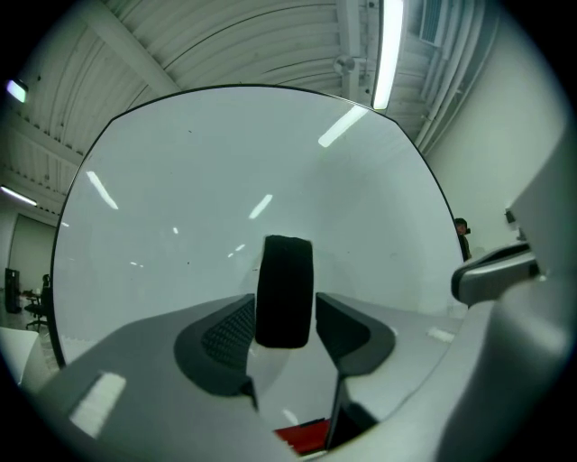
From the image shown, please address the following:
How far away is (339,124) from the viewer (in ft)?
0.853

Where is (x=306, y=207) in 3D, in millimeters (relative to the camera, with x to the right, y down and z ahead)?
(23, -28, 172)

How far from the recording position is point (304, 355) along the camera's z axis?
120 mm

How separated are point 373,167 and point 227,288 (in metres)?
0.317

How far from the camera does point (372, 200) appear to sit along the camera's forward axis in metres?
0.204

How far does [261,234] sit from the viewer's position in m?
0.151

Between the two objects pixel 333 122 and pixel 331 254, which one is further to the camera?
pixel 333 122

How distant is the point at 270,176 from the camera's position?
176 millimetres

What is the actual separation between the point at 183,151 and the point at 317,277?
0.266 meters

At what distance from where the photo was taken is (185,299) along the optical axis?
114 mm

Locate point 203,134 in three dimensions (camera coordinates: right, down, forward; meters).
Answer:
(-0.143, -0.160, 0.179)

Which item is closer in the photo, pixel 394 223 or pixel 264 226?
pixel 264 226

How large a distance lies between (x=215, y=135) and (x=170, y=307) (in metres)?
0.250

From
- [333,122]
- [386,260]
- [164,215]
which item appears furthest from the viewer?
[333,122]

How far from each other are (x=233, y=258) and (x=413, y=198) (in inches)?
14.66

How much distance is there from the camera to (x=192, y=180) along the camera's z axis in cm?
15.3

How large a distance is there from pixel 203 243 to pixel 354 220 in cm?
19.6

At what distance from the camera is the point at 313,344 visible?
126 millimetres

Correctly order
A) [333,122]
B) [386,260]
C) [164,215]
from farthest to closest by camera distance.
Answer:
[333,122], [386,260], [164,215]

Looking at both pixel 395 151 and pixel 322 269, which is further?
pixel 395 151

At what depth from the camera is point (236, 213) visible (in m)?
0.152

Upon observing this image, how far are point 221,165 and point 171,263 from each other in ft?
0.455

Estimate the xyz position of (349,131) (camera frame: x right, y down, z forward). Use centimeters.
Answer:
(14.0, -22.8, 25.8)
